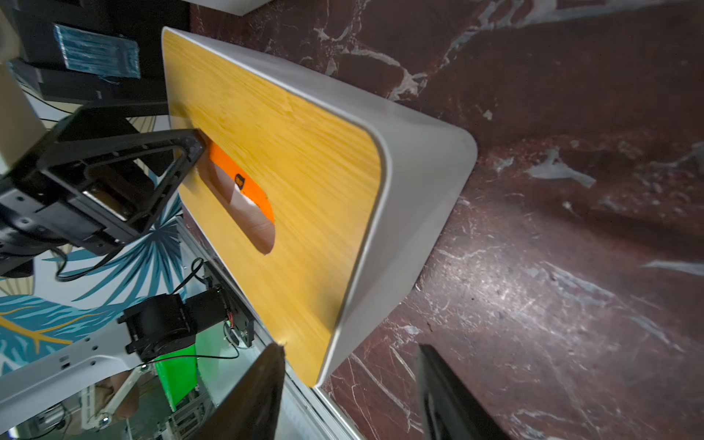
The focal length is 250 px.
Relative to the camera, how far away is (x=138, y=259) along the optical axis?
0.635 metres

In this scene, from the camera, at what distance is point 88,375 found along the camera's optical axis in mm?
336

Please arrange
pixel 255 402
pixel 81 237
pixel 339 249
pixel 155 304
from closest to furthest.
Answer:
pixel 255 402, pixel 339 249, pixel 81 237, pixel 155 304

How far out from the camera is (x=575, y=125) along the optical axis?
0.364 ft

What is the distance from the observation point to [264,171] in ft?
0.391

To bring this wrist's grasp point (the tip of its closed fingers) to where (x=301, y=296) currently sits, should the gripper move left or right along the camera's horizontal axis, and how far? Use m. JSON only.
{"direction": "left", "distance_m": 0.022}

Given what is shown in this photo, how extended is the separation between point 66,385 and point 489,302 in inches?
20.02

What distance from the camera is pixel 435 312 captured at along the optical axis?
0.594 feet

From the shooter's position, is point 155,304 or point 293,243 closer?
point 293,243

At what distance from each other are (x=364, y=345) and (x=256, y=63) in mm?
235

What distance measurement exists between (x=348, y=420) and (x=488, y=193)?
295 mm

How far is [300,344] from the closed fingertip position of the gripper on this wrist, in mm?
42

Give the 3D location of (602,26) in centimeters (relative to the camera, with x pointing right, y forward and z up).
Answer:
(10.4, 10.0, 7.1)

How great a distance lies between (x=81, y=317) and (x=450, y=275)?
843 mm

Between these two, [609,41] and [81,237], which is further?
[81,237]

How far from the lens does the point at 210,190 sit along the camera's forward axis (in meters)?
0.176

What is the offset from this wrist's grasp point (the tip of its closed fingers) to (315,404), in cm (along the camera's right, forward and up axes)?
(-4.2, 24.4, -19.0)

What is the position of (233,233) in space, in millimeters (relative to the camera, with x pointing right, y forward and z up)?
(-73, 161, -10)

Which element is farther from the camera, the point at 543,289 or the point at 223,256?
the point at 223,256

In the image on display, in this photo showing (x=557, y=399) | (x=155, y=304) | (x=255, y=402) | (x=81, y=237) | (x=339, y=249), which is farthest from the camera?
(x=155, y=304)

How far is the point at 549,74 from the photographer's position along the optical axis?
4.46 inches

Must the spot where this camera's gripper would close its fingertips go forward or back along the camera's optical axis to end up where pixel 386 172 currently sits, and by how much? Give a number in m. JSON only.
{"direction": "back", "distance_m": 0.022}

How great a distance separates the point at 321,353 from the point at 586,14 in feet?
0.580

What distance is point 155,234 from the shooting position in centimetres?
64.6

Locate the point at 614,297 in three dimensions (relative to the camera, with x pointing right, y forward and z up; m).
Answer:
(0.125, 0.115, -0.035)

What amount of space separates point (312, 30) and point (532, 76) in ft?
0.541

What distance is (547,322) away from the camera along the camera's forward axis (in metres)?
0.135
